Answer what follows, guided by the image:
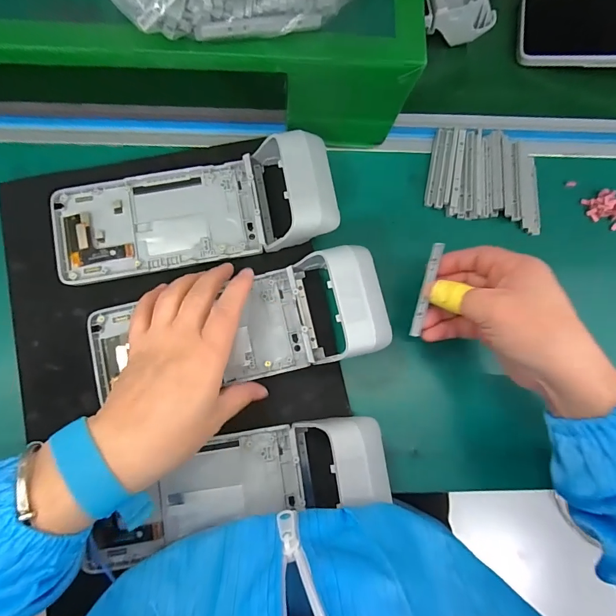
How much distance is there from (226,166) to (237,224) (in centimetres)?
5.2

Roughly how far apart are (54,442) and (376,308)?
0.21 m

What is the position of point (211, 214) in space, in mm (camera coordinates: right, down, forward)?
(-80, -78, 325)

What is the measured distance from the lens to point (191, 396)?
23.2 cm

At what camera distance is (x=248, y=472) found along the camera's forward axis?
293mm

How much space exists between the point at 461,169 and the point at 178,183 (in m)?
0.25

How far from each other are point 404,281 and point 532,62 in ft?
0.86

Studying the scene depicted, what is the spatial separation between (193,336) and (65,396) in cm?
14.3

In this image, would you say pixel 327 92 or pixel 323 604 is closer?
pixel 323 604

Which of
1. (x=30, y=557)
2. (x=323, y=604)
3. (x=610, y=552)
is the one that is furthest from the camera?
(x=610, y=552)

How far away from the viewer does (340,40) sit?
10.32 inches

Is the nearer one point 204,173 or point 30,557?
point 30,557

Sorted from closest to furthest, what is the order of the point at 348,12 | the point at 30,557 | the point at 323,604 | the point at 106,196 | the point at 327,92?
the point at 323,604 < the point at 30,557 < the point at 348,12 < the point at 327,92 < the point at 106,196

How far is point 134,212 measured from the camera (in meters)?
0.33

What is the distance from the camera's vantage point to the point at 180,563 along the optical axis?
0.770 feet

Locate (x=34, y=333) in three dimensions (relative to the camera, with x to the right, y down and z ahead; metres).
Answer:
(-0.219, 0.020, 0.312)

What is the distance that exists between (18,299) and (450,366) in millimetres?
364

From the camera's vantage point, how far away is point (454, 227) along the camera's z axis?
0.35m

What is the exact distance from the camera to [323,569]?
184 millimetres

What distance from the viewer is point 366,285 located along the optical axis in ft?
0.91

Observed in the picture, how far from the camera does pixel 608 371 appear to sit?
0.746 ft

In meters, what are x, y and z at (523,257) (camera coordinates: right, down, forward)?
(0.147, -0.034, 0.267)

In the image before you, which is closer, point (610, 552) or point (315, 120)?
point (610, 552)
